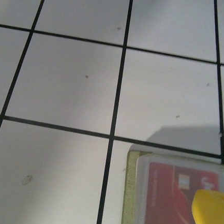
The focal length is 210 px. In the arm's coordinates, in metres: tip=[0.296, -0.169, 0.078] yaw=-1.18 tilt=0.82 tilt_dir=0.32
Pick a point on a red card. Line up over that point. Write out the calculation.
Red card: at (172, 212)
Where the gripper would land: (83, 200)
Offset right in the image: about 0.066 m
Offset up in the image: about -0.009 m
Image right, in the arm's axes = (cos(yaw), sin(yaw)) = (cos(-1.18), sin(-1.18)) = (0.381, -0.925)
Image up, in the arm's axes = (-sin(yaw), cos(yaw)) = (0.925, 0.381)
Move = offset right * image right + offset up * image up = 0.066 * (0.381, -0.925) + (-0.009) * (0.925, 0.381) = (0.017, -0.064) m
New position = tip + move = (0.296, -0.169) + (0.017, -0.064) = (0.313, -0.233) m
Distance to move = sqrt(0.017^2 + (-0.064)^2) = 0.066 m
Lined up before moving (within 0.02 m)? 0.066 >= 0.02, so no
